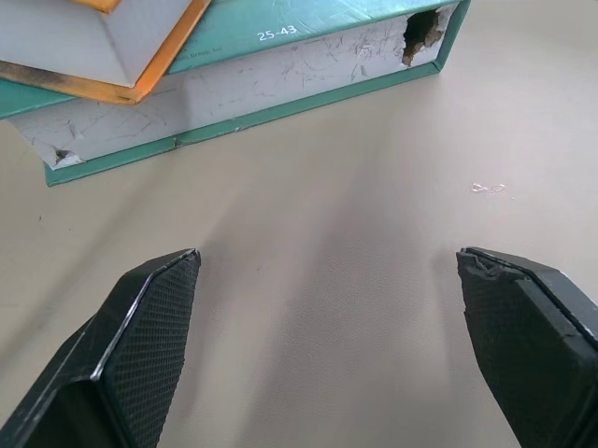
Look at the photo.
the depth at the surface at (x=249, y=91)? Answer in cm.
Approx. 13.3cm

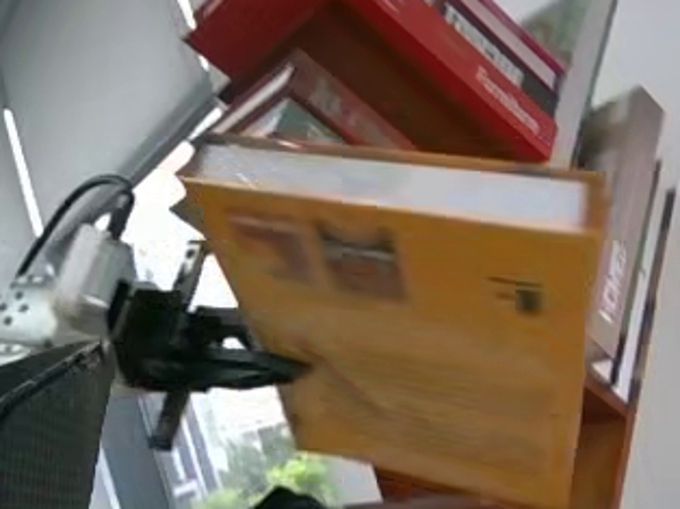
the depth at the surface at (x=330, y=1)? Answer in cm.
Approx. 54.7cm

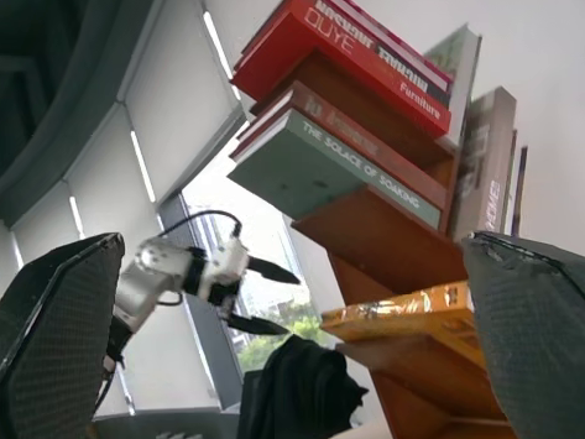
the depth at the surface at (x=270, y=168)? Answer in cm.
Approx. 53.8cm

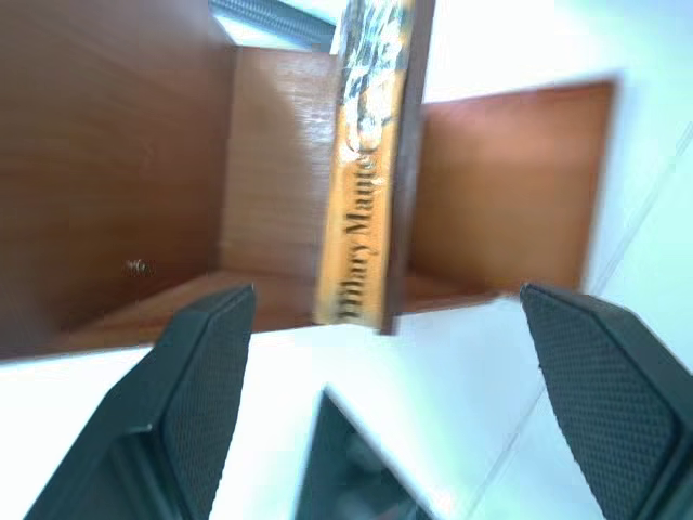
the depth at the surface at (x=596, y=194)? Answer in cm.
Approx. 34.3cm

